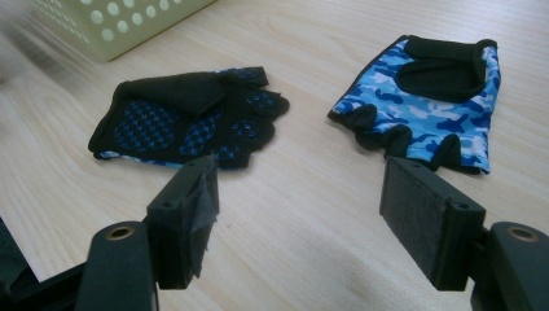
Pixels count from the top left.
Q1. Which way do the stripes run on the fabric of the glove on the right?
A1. The fabric of the glove on the right does not have stripes, as it has a camouflage pattern.

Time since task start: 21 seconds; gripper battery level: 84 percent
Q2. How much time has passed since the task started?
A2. A total of 21 seconds has passed since the task started.

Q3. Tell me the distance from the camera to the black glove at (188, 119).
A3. Looks like 186 mm.

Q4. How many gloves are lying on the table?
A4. There are two gloves lying on the table.

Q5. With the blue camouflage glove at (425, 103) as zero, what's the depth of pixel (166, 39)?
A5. The gap is 96 mm.

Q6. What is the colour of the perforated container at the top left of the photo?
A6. The perforated container is a pale yellowish green.

